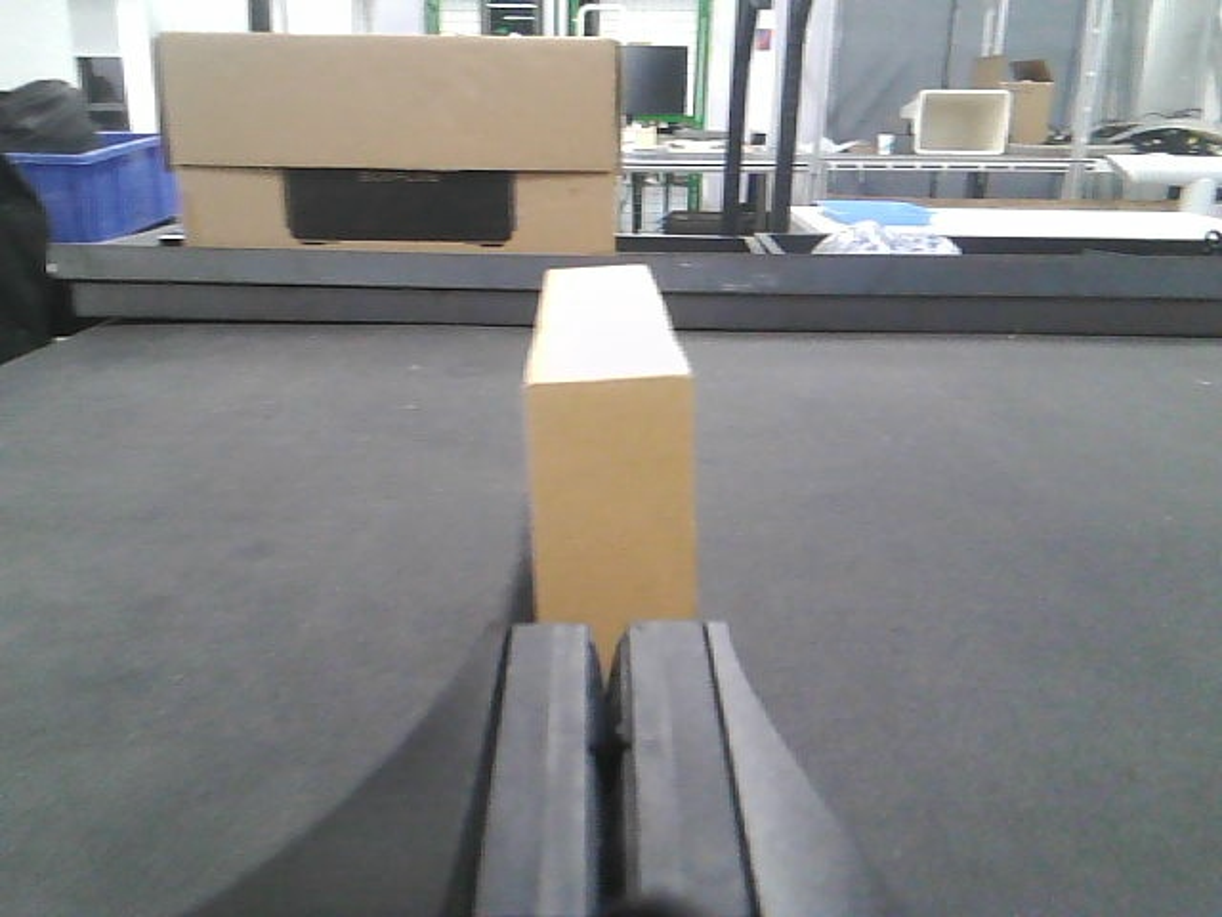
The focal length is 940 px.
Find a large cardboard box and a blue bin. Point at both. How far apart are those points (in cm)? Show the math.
Large cardboard box: at (390, 146), depth ≈ 94.1 cm
Blue bin: at (98, 182), depth ≈ 170.5 cm
Offset across the image ≈ 70.3 cm
Depth offset = 170.5 - 94.1 = 76.4 cm
Straight-line distance = √(offset across the image² + depth offset²) = √(70.3² + 76.4²) = 103.8 cm
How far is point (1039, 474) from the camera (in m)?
0.61
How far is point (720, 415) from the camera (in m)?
0.73
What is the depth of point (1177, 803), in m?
0.33
